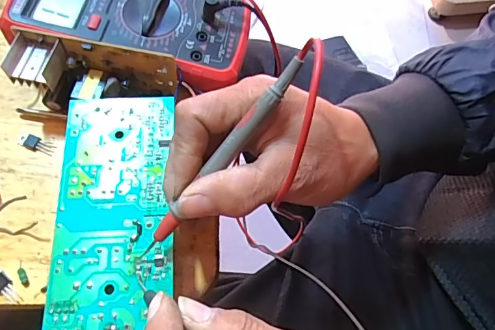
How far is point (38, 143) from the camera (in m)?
0.316
